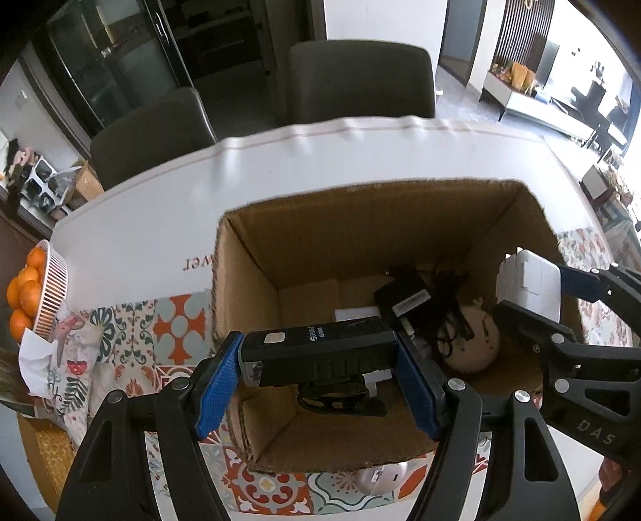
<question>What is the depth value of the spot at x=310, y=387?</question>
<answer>Roughly 10.9 cm from the viewpoint.</answer>
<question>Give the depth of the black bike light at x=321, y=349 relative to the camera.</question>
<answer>The black bike light at x=321, y=349 sits about 10.1 cm away.</answer>
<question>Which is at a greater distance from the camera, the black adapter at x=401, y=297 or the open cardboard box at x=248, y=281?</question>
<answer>The black adapter, it's more distant.</answer>
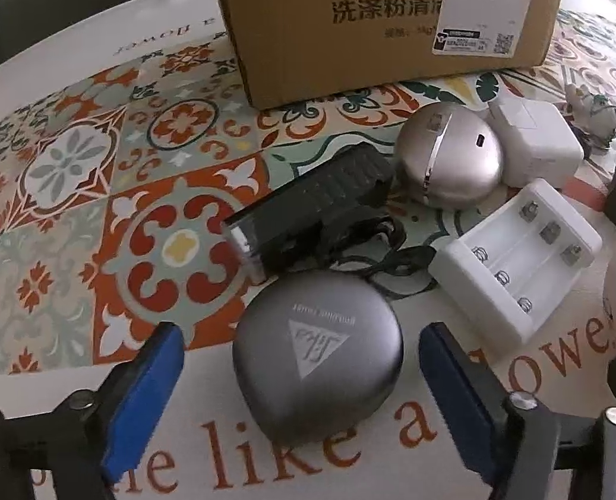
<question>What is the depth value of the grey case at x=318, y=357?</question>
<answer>Roughly 10.4 cm from the viewpoint.</answer>
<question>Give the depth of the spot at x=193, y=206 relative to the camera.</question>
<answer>The spot at x=193, y=206 sits about 17.7 cm away.</answer>
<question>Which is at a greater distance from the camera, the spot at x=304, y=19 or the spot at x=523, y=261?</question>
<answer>The spot at x=304, y=19, it's more distant.</answer>
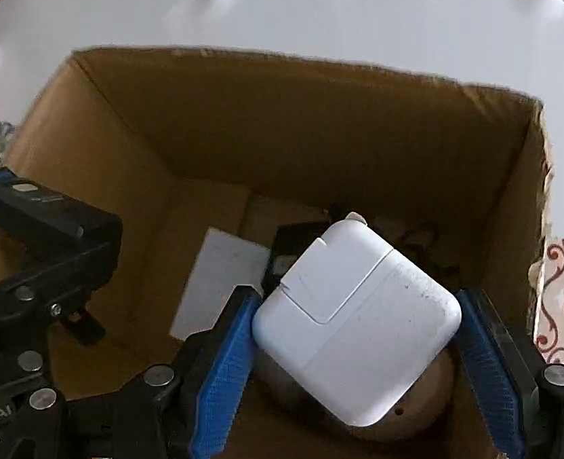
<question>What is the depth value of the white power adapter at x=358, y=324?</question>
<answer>Roughly 10.2 cm from the viewpoint.</answer>
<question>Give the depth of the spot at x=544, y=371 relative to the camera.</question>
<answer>The spot at x=544, y=371 sits about 7.0 cm away.</answer>
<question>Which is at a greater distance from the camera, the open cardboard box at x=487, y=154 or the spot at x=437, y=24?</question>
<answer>The spot at x=437, y=24, it's more distant.</answer>
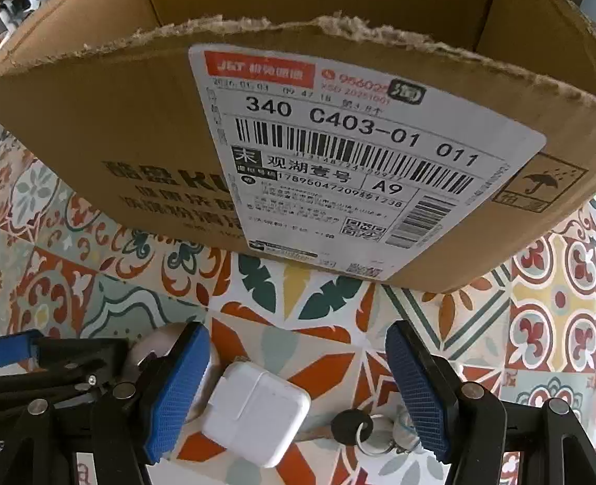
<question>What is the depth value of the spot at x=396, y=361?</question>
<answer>Roughly 10.5 cm from the viewpoint.</answer>
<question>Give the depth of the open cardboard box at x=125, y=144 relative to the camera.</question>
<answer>The open cardboard box at x=125, y=144 sits about 9.4 cm away.</answer>
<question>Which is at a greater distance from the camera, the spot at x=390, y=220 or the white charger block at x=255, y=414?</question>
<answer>The white charger block at x=255, y=414, it's more distant.</answer>
